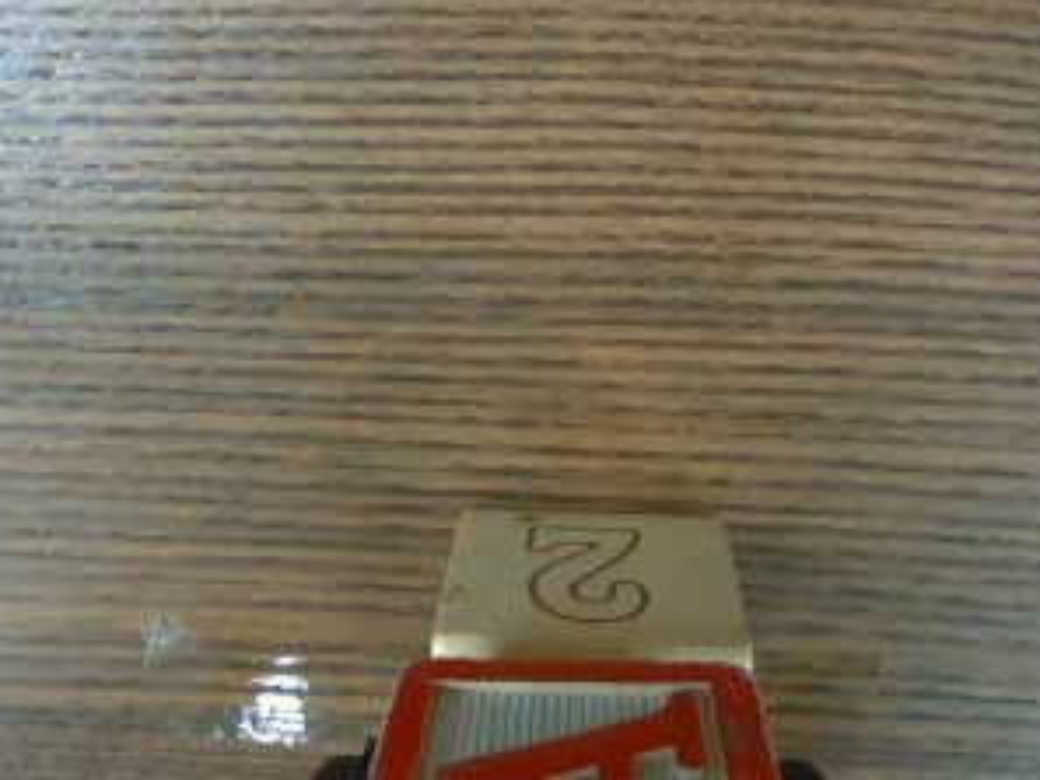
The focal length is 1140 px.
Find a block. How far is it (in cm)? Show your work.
Pixel: (576, 582)
Edges: (445, 581), (735, 591)
Size in pixels = √((735 - 445)² + (591 - 581)²) = 290 px
True size ≈ 2.9 cm
Distance = focal length · true size / size in pixels = 1140 · 2.9 / 290 = 11.4 cm
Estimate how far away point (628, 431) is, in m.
0.130
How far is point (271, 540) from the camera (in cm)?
13.5
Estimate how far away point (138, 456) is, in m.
0.131
